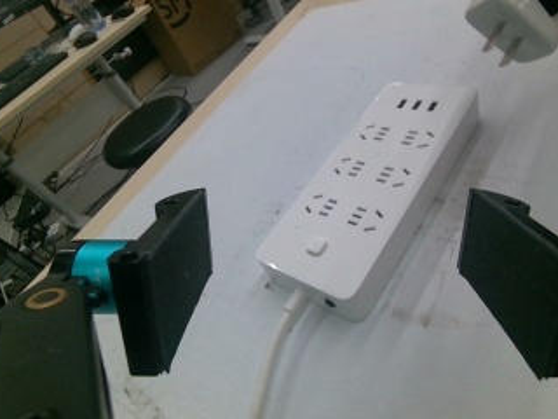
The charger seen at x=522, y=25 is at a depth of 24 cm.
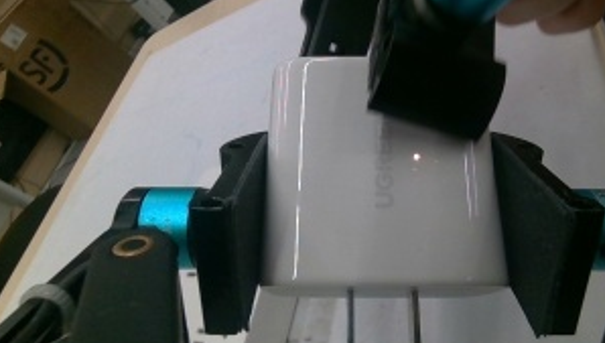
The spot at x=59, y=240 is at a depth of 45 cm.
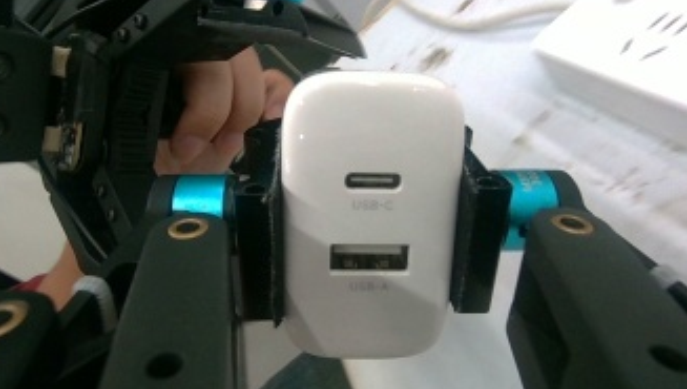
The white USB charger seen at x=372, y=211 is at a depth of 9 cm.
